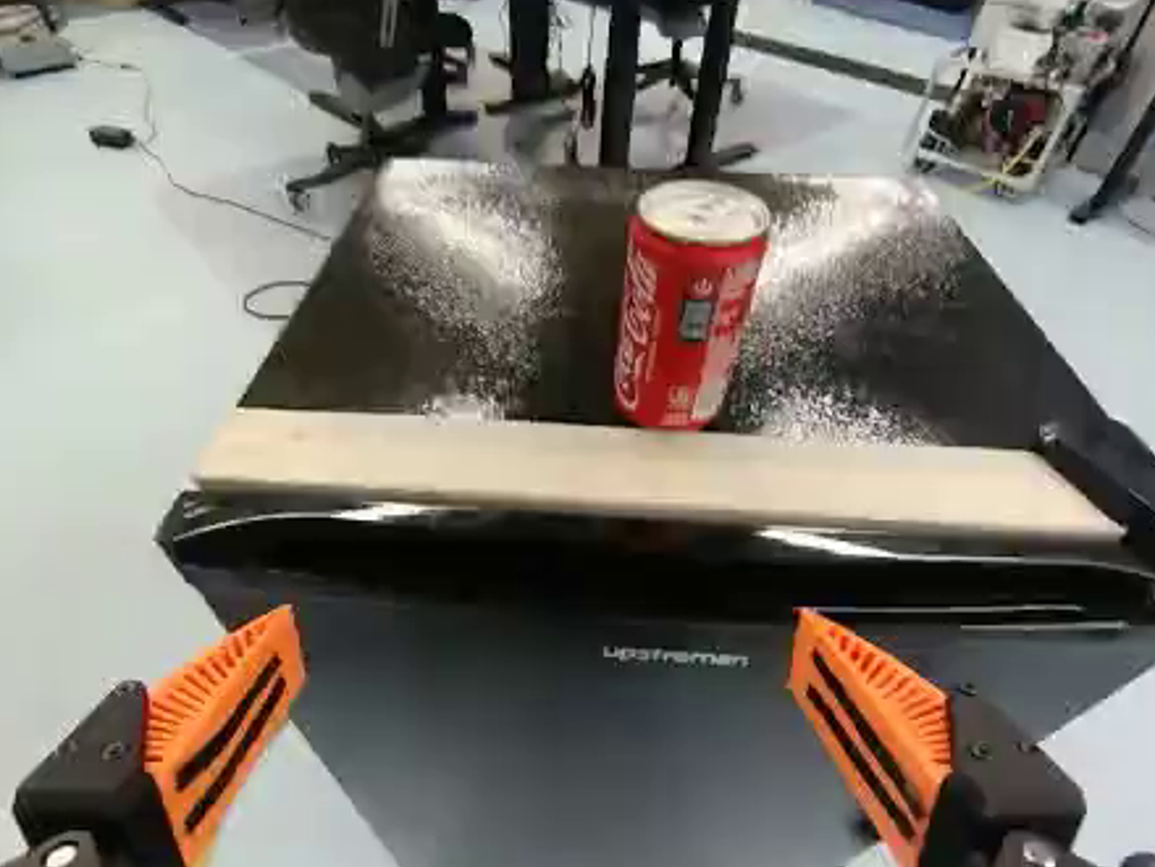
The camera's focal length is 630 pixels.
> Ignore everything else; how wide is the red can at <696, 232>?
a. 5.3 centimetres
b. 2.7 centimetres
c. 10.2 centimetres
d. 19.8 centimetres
a.
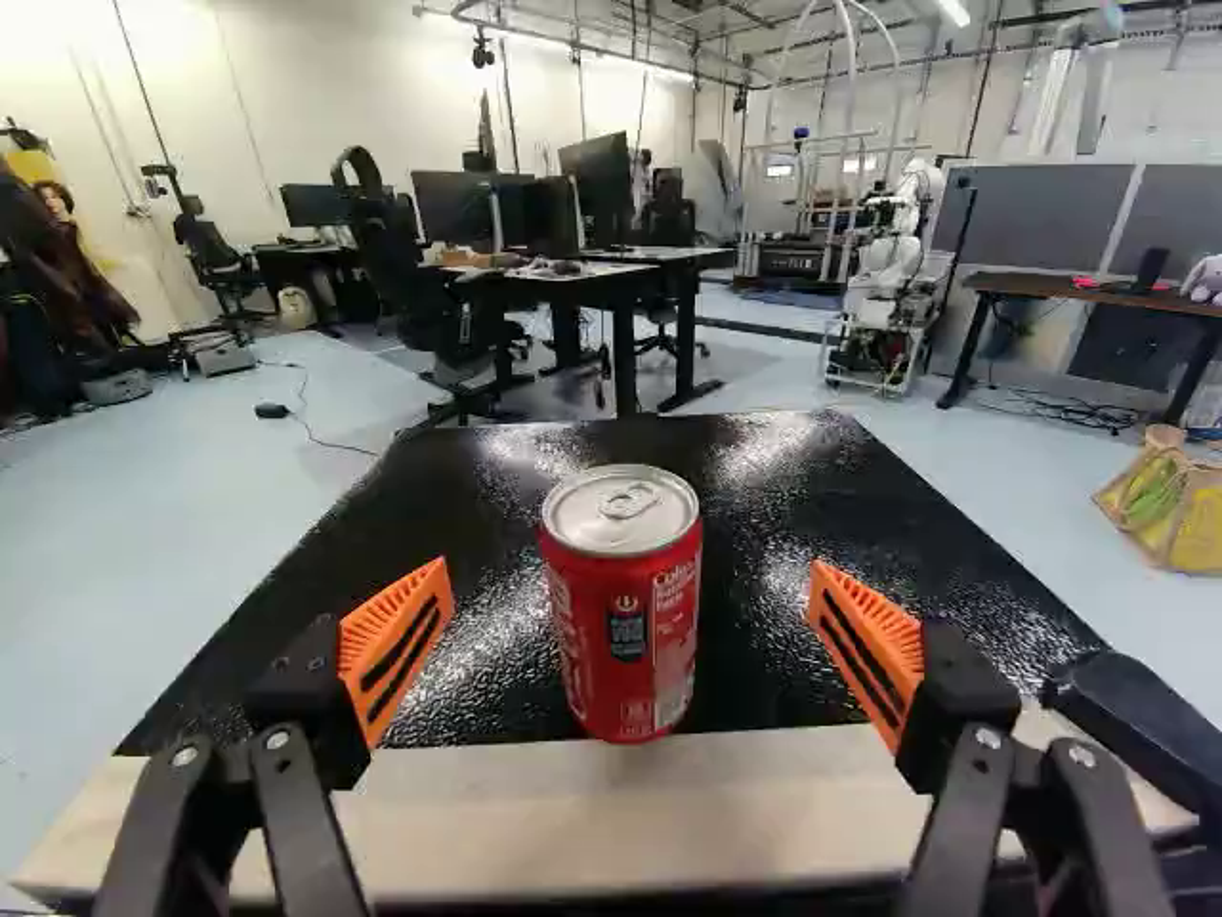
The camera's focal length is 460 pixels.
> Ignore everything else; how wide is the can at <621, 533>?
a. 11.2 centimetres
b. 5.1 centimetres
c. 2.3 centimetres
b.
